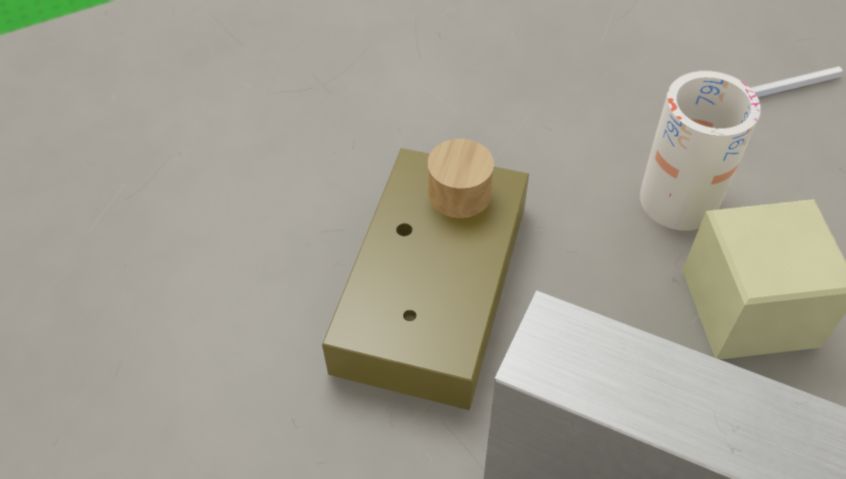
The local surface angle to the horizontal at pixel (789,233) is 0 deg.
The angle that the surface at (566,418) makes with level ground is 90 deg.
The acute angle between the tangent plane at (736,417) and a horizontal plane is 0 deg.
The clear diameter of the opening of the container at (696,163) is 2.7 cm.
